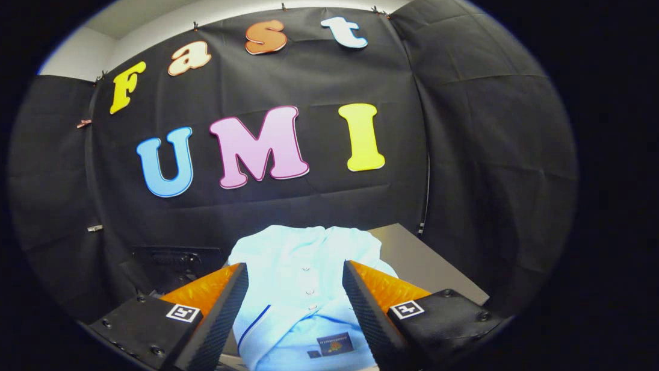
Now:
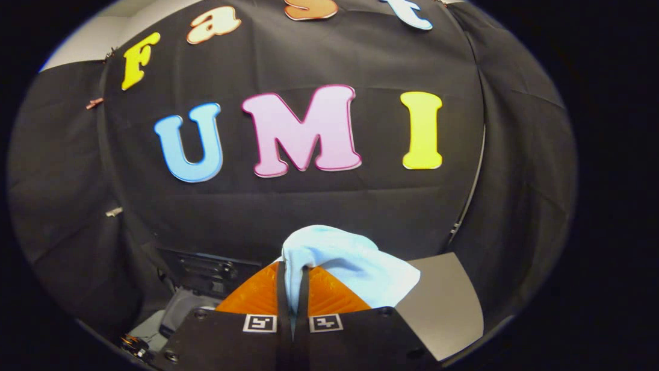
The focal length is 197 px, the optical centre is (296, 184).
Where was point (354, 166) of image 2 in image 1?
[303, 173]
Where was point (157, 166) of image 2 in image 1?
[137, 184]
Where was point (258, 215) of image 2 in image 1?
[224, 225]
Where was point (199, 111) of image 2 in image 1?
[175, 134]
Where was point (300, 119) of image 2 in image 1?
[255, 137]
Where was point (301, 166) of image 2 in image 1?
[258, 177]
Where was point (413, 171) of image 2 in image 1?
[358, 173]
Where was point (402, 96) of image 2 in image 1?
[340, 109]
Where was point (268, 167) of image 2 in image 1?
[230, 180]
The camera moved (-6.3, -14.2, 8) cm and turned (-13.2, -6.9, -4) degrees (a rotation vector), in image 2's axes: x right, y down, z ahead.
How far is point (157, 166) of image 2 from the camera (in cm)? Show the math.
Same point in image 1: (137, 184)
Lens distortion: too large to triangulate
Depth ≈ 72.6 cm
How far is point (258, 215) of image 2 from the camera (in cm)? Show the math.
Same point in image 1: (224, 225)
Lens distortion: too large to triangulate
Depth ≈ 73.8 cm
